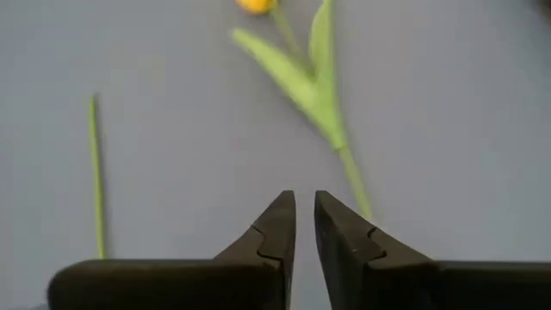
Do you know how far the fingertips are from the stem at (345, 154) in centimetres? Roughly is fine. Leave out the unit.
10
